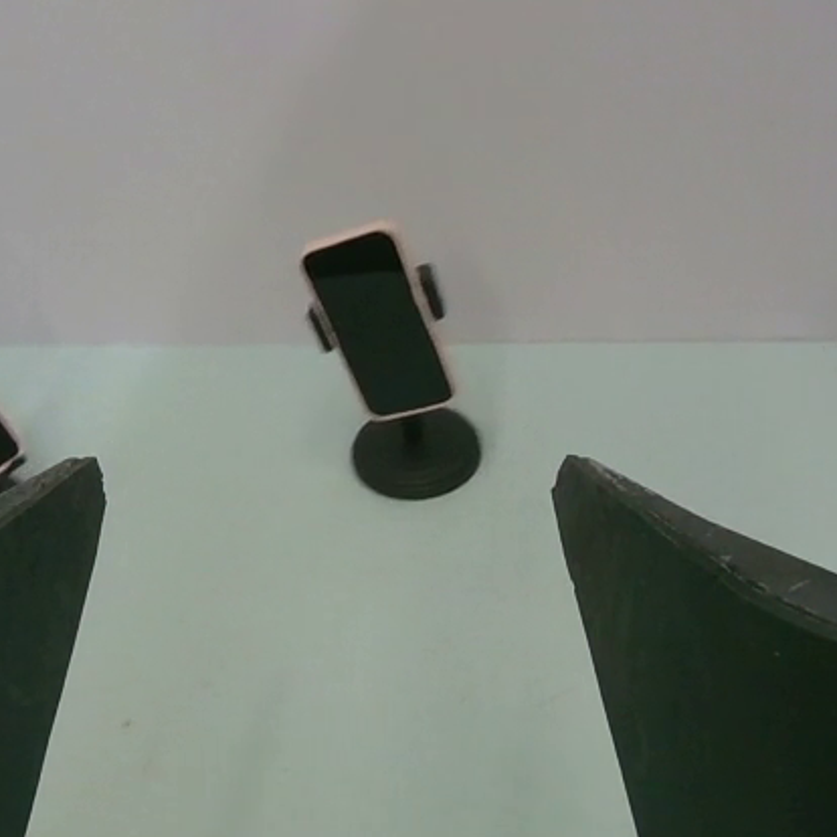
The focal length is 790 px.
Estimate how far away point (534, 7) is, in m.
0.612
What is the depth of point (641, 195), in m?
0.676
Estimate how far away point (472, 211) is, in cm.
72.2
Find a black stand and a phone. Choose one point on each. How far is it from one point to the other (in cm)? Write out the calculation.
Black stand: pixel (419, 457), depth ≈ 65.7 cm
Phone: pixel (370, 298), depth ≈ 54.3 cm
Difference in the image plane ≈ 12.8 cm
Depth difference = 65.7 − 54.3 = 11.4 cm
Straight-line distance = √(difference in the image plane² + depth difference²) = √(12.8² + 11.4²) = 17.1 cm
